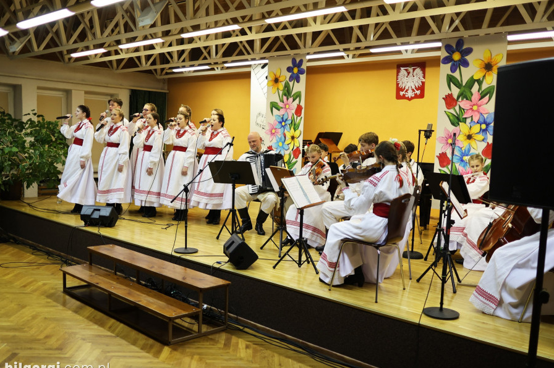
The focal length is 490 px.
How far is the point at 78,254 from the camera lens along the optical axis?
6.22 metres

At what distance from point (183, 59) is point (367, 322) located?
1012cm

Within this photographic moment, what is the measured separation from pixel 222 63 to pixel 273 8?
17.9 feet

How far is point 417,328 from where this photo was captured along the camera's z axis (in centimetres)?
319

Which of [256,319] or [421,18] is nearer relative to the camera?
[256,319]

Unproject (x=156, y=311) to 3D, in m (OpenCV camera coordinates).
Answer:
(-0.92, 0.98, 3.74)

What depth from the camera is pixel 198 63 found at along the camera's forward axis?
426 inches

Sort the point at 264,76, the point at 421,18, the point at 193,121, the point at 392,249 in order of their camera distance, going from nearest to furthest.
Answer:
the point at 392,249, the point at 421,18, the point at 264,76, the point at 193,121

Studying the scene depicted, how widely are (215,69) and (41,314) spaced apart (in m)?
8.88

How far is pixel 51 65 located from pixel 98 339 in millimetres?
9582

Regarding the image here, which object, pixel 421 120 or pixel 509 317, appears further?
pixel 421 120

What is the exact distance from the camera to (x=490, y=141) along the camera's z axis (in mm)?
7325

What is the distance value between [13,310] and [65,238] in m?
2.09

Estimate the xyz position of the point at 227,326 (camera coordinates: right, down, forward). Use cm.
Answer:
(-43, 123, 421)

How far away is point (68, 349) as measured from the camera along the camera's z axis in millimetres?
3598

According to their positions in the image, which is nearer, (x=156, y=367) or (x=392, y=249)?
(x=156, y=367)

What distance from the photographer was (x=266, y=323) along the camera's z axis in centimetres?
409

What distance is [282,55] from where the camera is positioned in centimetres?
965

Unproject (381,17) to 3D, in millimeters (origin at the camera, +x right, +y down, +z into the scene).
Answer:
(1419, -2255, 6536)

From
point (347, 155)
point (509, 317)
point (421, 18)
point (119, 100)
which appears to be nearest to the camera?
point (509, 317)

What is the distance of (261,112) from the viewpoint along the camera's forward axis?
35.5ft

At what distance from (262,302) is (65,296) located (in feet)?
6.98

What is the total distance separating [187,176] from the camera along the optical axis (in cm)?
700
